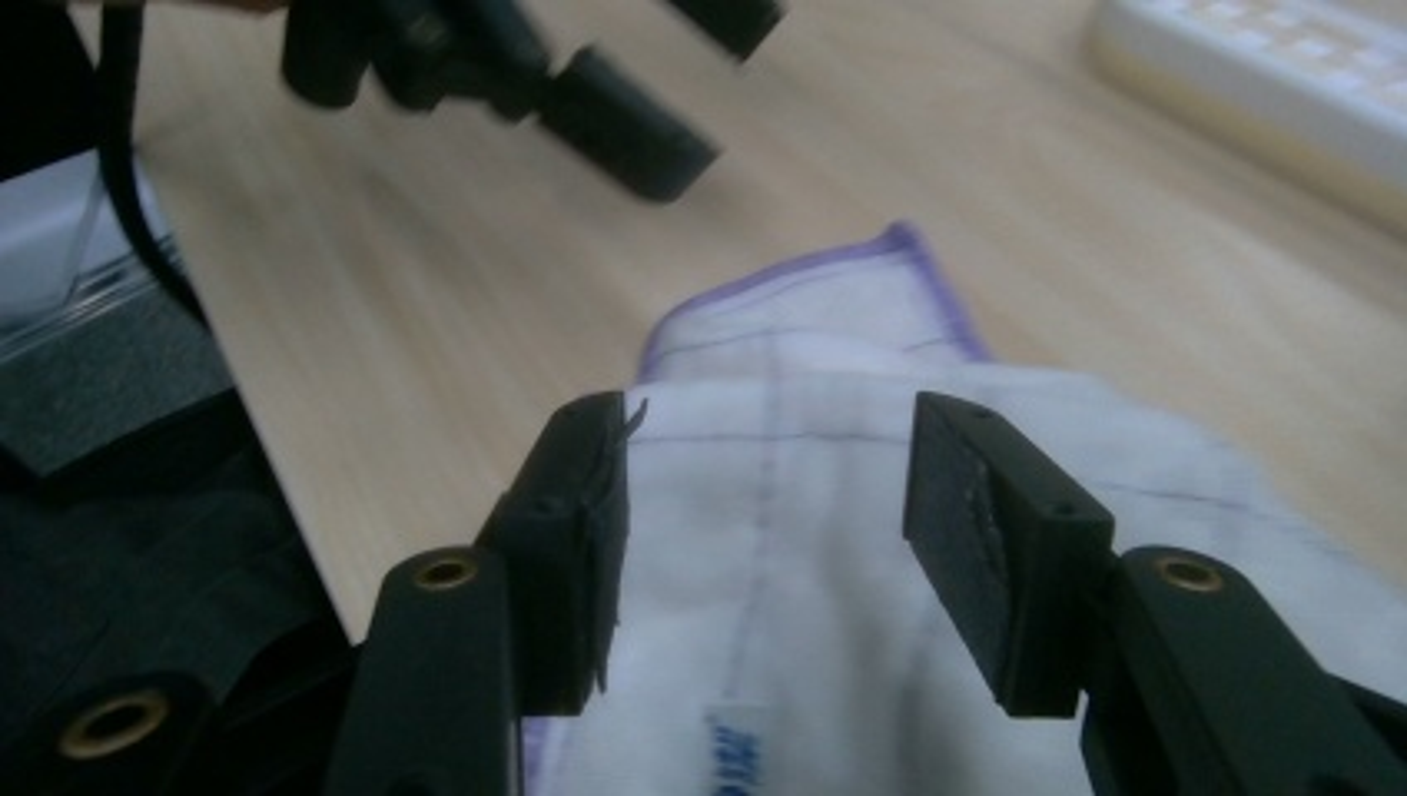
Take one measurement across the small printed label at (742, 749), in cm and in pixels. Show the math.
True size ≈ 1.0 cm
Endpoints: (711, 749), (764, 749)
Size in the image = 764 - 711 = 53 px
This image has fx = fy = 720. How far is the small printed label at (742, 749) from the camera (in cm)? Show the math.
Distance = focal length · true size / size in the image = 720 · 1.0 / 53 = 13.6 cm
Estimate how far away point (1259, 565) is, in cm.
15.9
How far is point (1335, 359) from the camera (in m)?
0.192
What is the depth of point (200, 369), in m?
1.027
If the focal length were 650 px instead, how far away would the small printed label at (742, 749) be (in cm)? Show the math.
Distance = focal length · true size / size in the image = 650 · 1.0 / 53 = 12.3 cm
